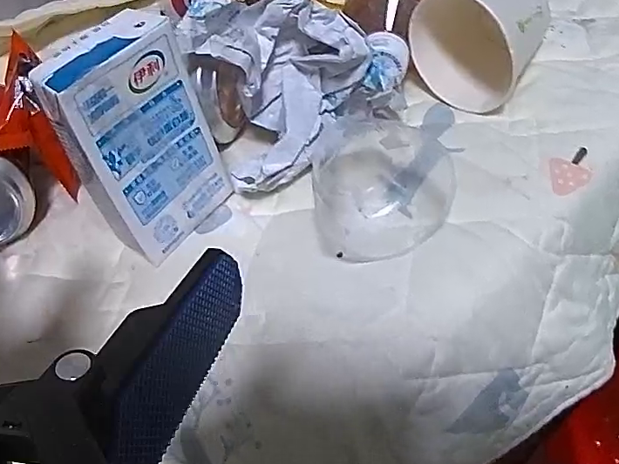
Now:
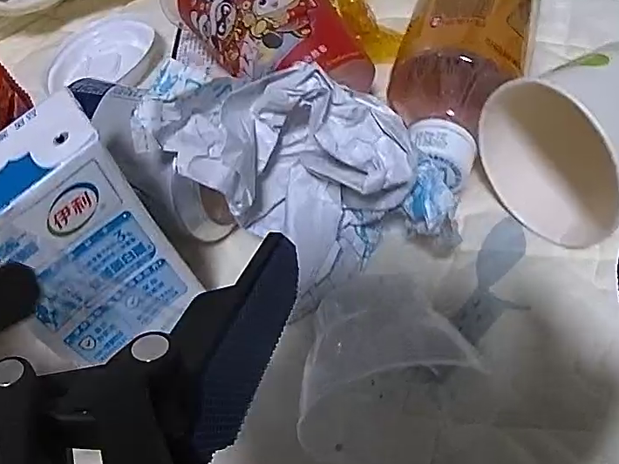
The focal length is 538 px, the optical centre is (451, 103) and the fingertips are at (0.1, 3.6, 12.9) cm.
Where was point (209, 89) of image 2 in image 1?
[227, 11]
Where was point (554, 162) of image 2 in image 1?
[466, 64]
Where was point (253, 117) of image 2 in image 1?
[256, 31]
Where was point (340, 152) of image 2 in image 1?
[321, 36]
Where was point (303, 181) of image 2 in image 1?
[293, 75]
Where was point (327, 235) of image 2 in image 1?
[313, 110]
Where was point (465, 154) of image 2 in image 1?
[402, 52]
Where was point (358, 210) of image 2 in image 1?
[332, 94]
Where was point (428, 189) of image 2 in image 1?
[380, 68]
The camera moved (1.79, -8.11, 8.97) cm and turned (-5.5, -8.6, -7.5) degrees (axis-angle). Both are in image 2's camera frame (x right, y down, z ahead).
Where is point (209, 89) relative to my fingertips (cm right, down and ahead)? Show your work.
Same point in image 1: (227, 11)
Lens distortion: too large to triangulate
Depth by eye ~ 17.7 cm
Right of the camera ~ -8.6 cm
Down from the camera ~ -0.5 cm
From the fingertips = (right, down, depth) - fingertips = (-8.6, -0.5, 17.7) - (0.1, 3.6, 12.9) = (-8.7, -4.1, 4.8) cm
If I closed now, would that point be between the fingertips? no
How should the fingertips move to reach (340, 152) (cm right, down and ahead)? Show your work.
Same point in image 1: (321, 36)
Lens distortion: small
Corrected for the turn = (321, 36) rotated by (5.5, 8.6, 7.5) degrees = (415, -26)
Shift in y = -26 - 152 = -178 px
Pixels from centre = -26 - 103 = -129 px
Depth = (focal length * move down - pixels from centre * move ahead) / shift = (538 * (-8.11) - (-129) * 8.97) / (-178) = (-4363.18 - (-1157.13)) / (-178) = -3206.05 / (-178) = 18.0 cm
Right of the camera = (x - centre x) * depth / focal length = (340 - 451) * 18.0 / 538 = -3.7 cm
Down from the camera = (y - centre y) * depth / focal length = (152 - 103) * 18.0 / 538 = 1.6 cm
From the fingertips = (right, down, depth) - fingertips = (-3.7, 1.6, 18.0) - (0.1, 3.6, 12.9) = (-3.8, -2.0, 5.1) cm
If I closed now, would that point be between the fingertips? no
